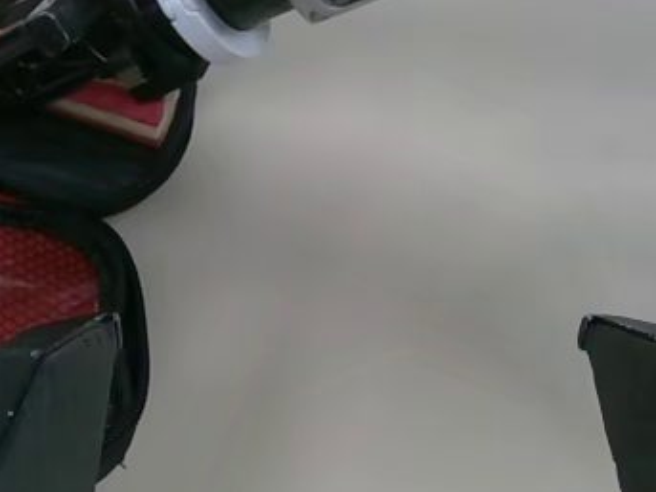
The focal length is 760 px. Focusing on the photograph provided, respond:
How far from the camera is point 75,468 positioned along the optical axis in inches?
3.13

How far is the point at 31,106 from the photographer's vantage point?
0.27 meters

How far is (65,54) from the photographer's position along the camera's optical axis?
23.1 cm

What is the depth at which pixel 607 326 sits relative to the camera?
0.334 feet

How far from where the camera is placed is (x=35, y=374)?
0.07 meters

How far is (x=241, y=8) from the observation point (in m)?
0.22

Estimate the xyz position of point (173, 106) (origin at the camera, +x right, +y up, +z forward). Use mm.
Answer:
(-57, 51, 278)

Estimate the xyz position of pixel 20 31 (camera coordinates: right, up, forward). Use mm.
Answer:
(-95, 66, 230)

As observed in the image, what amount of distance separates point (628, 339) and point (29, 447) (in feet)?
0.23

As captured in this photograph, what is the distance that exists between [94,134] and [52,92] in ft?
0.07

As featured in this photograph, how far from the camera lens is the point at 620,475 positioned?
94 millimetres

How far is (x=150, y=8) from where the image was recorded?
221mm

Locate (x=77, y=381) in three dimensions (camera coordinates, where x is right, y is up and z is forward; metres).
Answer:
(-0.028, -0.015, 0.082)

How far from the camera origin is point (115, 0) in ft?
0.73
